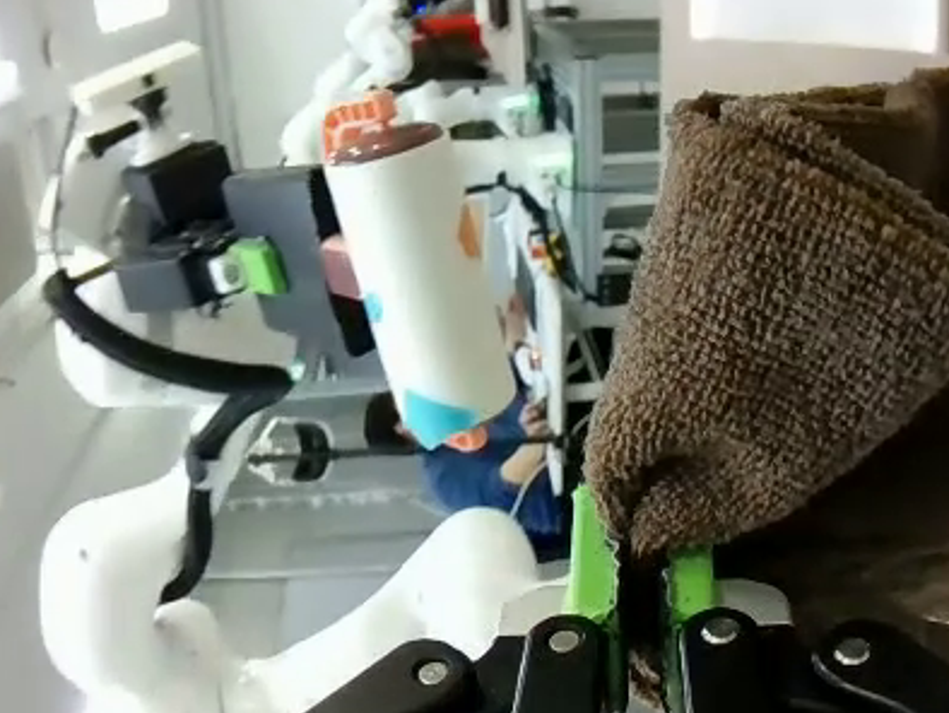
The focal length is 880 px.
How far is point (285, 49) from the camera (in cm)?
512.6
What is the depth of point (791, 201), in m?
0.100
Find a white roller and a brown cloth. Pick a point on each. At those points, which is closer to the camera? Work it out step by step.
White roller: pixel (396, 184), depth ≈ 27.9 cm
Brown cloth: pixel (834, 405), depth ≈ 10.3 cm
Depths: 10.3 < 27.9
Closer: brown cloth
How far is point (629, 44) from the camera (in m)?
2.166
